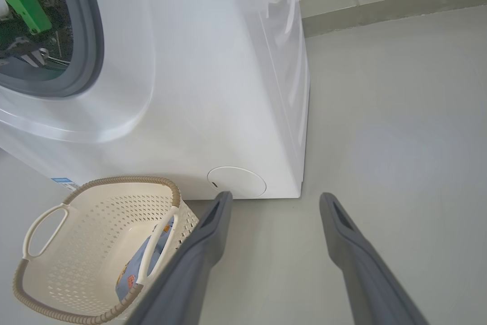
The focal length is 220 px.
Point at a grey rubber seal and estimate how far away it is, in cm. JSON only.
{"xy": [91, 58], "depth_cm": 25.3}
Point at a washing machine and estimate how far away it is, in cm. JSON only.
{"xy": [206, 90], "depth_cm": 24.7}
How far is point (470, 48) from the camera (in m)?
0.560
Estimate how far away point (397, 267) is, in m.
0.316
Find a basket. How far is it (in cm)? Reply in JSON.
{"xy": [116, 179], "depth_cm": 41.5}
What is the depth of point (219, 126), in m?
0.288
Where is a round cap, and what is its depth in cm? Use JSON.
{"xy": [236, 181], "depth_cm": 39.4}
